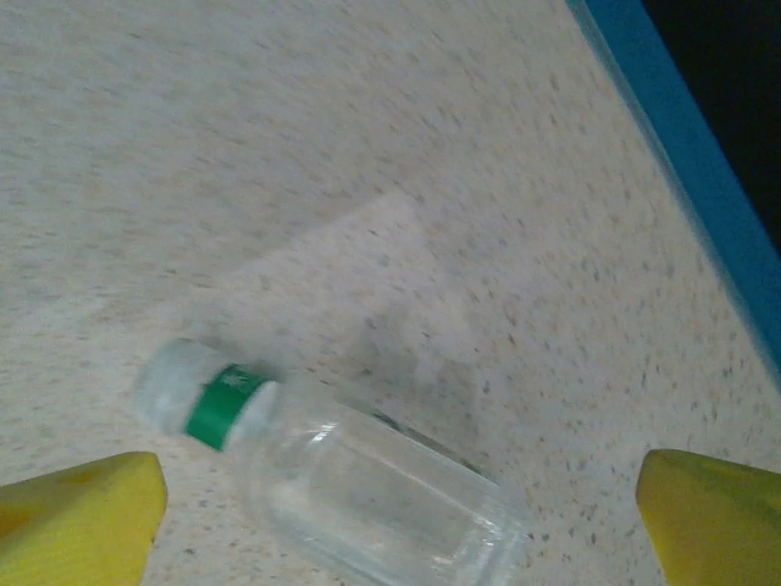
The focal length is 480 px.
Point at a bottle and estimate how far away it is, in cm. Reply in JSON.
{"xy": [370, 495], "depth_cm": 18.0}
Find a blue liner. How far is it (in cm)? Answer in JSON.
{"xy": [619, 29], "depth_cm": 25.2}
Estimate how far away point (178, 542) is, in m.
0.223
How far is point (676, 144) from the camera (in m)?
0.249
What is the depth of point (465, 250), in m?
0.236
